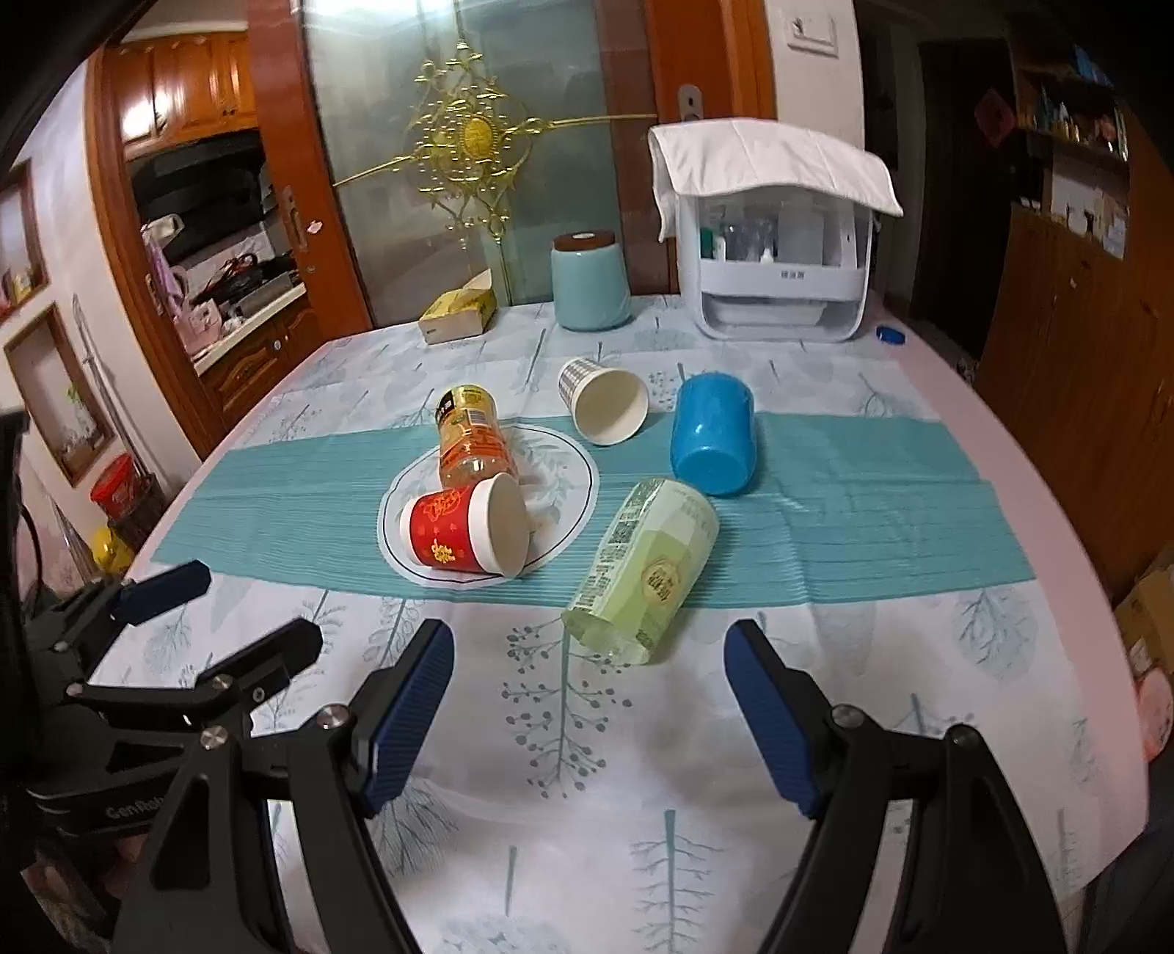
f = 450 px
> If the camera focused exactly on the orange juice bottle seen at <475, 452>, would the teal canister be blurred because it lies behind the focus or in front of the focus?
Behind the focus
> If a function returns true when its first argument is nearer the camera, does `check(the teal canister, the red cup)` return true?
No
